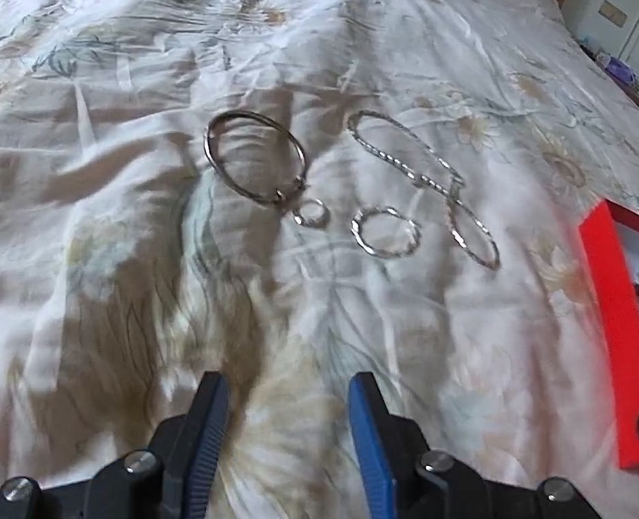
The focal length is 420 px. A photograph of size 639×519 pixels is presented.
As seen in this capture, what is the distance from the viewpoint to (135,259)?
173mm

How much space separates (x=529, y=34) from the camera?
0.801 m

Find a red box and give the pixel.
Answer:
(618, 332)

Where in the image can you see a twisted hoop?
[384,231]

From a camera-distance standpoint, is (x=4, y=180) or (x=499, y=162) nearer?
(x=4, y=180)

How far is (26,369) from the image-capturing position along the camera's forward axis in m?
0.123

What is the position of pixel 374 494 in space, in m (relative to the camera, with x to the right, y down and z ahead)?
(0.013, 0.050, 0.079)

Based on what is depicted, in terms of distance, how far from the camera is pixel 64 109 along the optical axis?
0.223 m

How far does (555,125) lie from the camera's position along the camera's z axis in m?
0.424

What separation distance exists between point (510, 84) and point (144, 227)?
1.587 ft

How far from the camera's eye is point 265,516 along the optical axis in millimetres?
138

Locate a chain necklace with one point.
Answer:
(421, 174)

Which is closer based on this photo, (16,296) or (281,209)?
(16,296)

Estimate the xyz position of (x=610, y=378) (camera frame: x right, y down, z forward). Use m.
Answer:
(0.198, 0.077, 0.223)

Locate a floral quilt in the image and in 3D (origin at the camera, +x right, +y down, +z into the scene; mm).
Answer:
(22, 155), at (-168, -61, 189)

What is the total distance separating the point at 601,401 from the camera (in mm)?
213

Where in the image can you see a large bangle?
(255, 155)

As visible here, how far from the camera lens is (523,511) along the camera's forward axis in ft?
0.208

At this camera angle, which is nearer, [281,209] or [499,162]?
[281,209]

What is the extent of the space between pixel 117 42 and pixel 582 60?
44.08 inches

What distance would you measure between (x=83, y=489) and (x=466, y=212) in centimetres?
27.5

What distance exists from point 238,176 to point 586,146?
428mm
